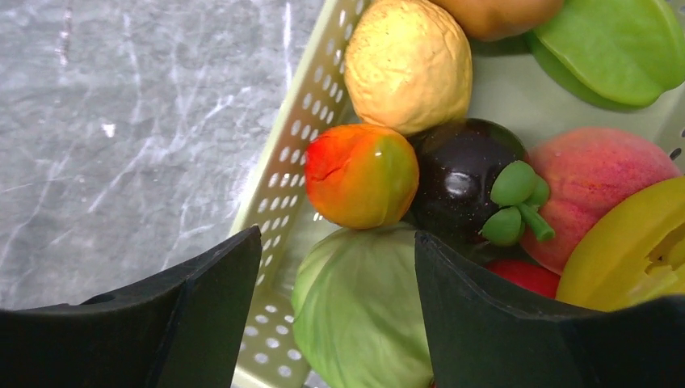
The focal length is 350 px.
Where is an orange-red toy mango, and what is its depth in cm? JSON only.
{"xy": [360, 173], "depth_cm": 15.2}
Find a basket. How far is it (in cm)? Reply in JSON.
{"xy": [295, 154], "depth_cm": 19.8}
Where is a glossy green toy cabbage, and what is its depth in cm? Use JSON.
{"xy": [356, 324], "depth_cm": 15.9}
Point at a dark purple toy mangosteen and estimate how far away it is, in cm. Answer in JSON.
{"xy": [456, 173], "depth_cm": 16.1}
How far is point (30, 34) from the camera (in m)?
0.28
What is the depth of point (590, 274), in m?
0.15
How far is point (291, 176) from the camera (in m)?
0.21
